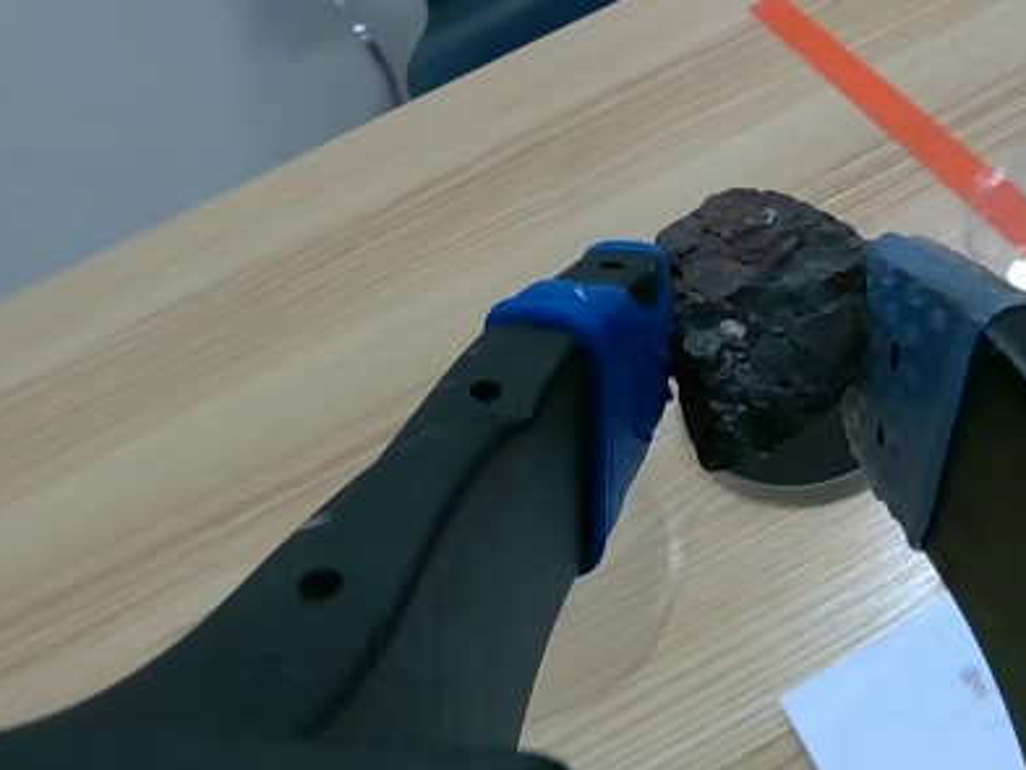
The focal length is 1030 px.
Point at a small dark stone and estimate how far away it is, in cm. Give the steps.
Position in the image: (766, 270)
Endpoints: (671, 335), (866, 313)
Size in the image = √((866 - 671)² + (335 - 313)²) = 196 px
Actual size ≈ 2.7 cm
Depth = focal length × actual size / size in the image = 1030 × 2.7 / 196 = 14.2 cm
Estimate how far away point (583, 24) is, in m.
0.57
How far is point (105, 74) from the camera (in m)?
1.00
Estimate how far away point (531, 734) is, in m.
0.31
